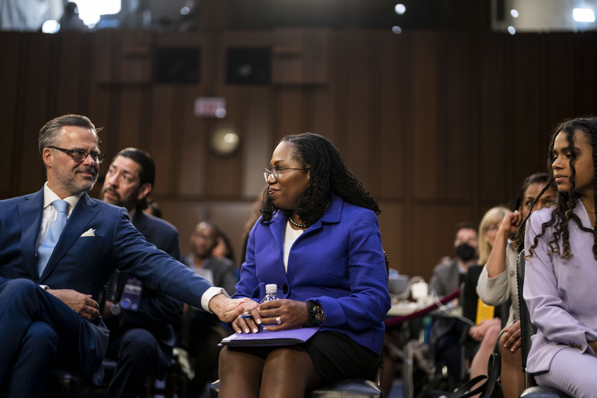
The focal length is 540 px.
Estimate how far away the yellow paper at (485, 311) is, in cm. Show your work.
Opposite edges: (479, 298), (477, 325)
Actual span ~ 15.5 cm
Span in pixels = sqrt((479 - 477)**2 + (325 - 298)**2) = 27 px
Depth = focal length * actual span / span in pixels = 540 * 15.5 / 27 = 310.0 cm
